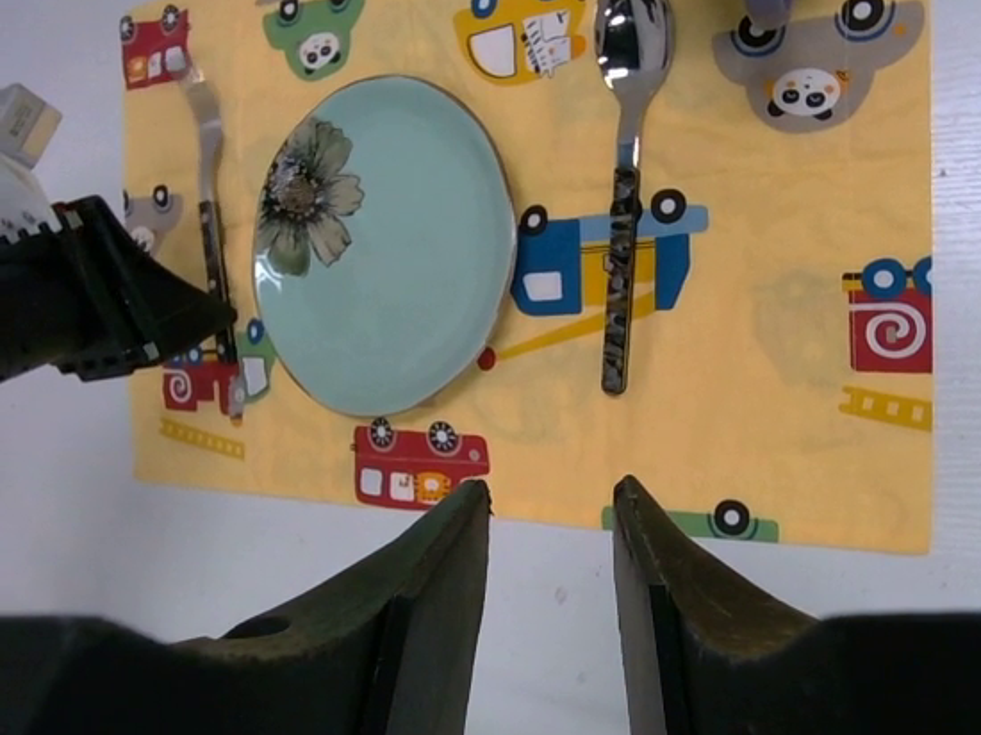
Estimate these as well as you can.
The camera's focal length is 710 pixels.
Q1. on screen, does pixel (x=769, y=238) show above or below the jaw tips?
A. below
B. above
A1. B.

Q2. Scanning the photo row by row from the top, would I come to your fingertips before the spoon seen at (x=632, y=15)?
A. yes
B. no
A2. B.

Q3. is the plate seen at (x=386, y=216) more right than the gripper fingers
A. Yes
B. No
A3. B.

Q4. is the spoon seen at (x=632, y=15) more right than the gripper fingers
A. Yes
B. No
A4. A.

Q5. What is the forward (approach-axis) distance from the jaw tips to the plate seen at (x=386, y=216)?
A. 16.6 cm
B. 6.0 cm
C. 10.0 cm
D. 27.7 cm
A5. D.

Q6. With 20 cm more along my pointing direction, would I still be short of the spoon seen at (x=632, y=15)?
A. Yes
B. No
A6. A.

